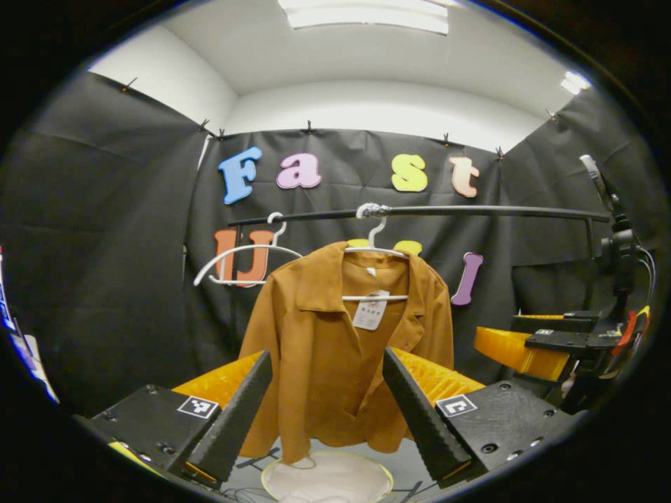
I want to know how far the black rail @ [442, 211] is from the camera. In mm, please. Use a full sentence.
Relative to the camera, the black rail @ [442, 211] sits at a depth of 320 mm.
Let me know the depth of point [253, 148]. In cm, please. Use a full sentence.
The distance from the camera to point [253, 148] is 101.6 cm.
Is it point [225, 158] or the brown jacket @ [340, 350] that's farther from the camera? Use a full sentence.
Ranking point [225, 158] and the brown jacket @ [340, 350] by depth, the farther comes out as point [225, 158].
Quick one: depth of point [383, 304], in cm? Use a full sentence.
Point [383, 304] appears at a camera distance of 39.3 cm.
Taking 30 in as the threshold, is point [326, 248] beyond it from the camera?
No.
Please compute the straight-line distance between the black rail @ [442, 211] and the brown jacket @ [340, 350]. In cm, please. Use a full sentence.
The black rail @ [442, 211] and the brown jacket @ [340, 350] sit about 30.6 cm from each other.
